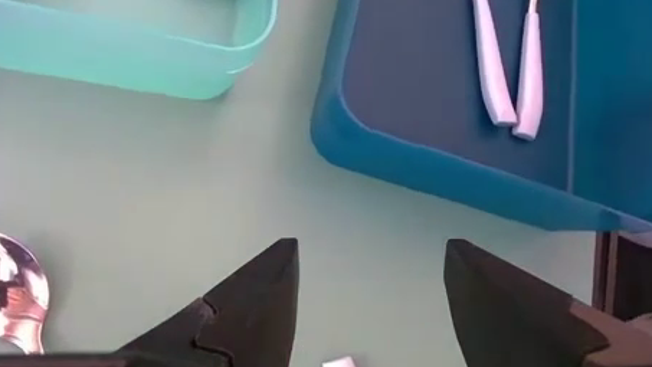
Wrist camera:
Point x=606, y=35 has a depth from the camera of 0.295 m.
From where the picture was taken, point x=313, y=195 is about 0.234 m away.
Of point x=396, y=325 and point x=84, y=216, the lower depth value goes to point x=84, y=216.
